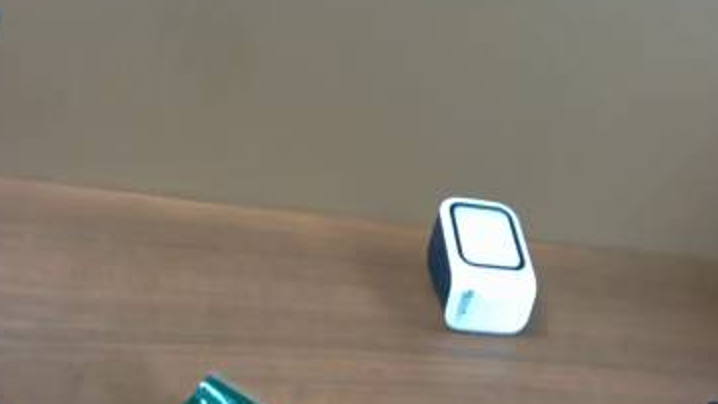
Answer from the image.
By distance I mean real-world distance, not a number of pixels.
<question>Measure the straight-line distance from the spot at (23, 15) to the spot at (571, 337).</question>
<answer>About 628 mm</answer>
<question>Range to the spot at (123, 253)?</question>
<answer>About 632 mm</answer>
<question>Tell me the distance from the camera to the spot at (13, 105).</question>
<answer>About 664 mm</answer>
